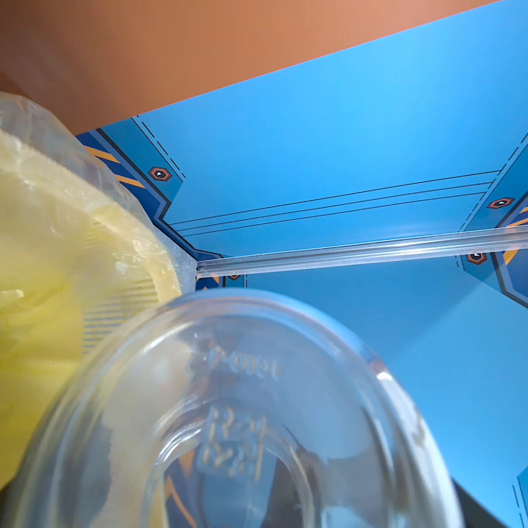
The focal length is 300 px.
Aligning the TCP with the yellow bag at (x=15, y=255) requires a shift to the left.
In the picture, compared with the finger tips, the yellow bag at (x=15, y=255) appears higher.
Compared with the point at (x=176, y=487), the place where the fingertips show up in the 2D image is higher.
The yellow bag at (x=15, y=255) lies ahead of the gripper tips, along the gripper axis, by 126 millimetres.
